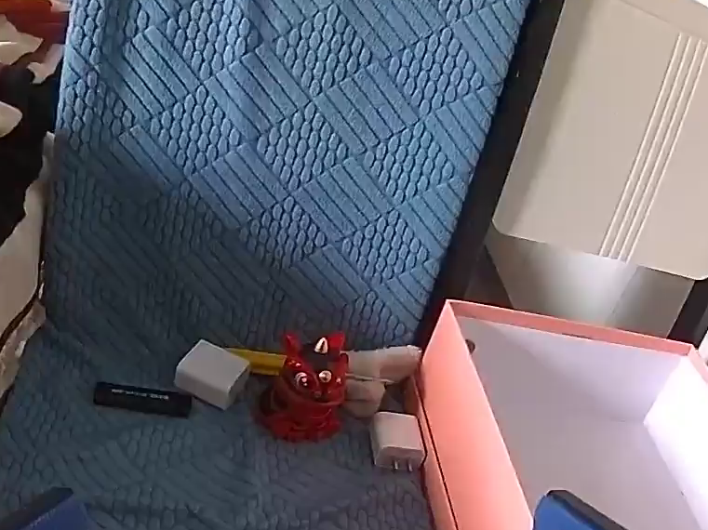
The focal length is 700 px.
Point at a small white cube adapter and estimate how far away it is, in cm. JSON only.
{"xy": [211, 373], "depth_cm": 61.6}
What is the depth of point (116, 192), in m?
0.583
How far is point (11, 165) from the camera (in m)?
0.540
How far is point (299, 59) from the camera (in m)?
0.533
